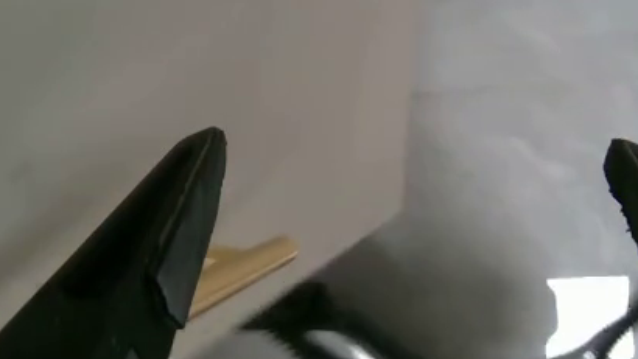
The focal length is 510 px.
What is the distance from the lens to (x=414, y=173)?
0.766m

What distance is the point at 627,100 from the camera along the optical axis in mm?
682

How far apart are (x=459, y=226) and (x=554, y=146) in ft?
0.602

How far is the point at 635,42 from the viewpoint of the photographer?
665 millimetres

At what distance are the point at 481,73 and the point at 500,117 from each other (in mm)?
71

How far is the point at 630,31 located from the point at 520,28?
154 mm

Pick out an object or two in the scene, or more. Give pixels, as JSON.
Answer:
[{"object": "door panel", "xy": [134, 41]}, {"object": "handle", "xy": [248, 268]}]

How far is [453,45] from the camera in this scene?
732mm

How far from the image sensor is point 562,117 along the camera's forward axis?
0.708 meters

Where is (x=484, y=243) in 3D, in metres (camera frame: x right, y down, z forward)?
(0.249, 0.096, 0.739)

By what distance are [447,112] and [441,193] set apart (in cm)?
12.3

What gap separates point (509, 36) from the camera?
0.710m

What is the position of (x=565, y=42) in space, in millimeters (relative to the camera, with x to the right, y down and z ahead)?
(357, -198, 691)

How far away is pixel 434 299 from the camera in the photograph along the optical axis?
76.1 cm

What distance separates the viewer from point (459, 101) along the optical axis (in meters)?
0.744
